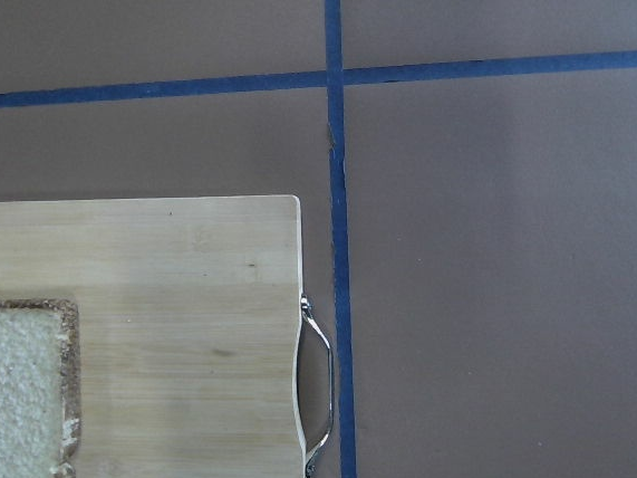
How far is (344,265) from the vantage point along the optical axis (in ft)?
1.102

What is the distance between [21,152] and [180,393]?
197 mm

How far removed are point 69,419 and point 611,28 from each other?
1.401 ft

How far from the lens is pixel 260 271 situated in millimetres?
329

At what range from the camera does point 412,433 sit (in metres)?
0.332

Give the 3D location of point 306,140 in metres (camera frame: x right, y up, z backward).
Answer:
(-0.008, 0.064, -0.338)

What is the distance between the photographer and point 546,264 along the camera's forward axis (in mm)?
324

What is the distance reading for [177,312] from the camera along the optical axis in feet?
1.090

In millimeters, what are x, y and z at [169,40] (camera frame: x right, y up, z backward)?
(-99, 132, -346)

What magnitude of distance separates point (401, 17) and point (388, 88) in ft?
0.151

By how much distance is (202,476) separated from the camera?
0.331m

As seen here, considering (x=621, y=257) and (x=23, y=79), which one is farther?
(x=23, y=79)

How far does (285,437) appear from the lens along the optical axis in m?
0.330

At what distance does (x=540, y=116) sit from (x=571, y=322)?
0.431 feet

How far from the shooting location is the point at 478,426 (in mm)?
328

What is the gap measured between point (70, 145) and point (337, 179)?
0.182 m

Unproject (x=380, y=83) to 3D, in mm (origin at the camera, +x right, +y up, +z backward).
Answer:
(40, 100, -333)

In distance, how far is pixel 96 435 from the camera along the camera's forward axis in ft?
1.101

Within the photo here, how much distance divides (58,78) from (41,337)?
0.174m

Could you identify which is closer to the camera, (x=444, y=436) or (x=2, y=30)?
(x=444, y=436)

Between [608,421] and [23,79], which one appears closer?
[608,421]
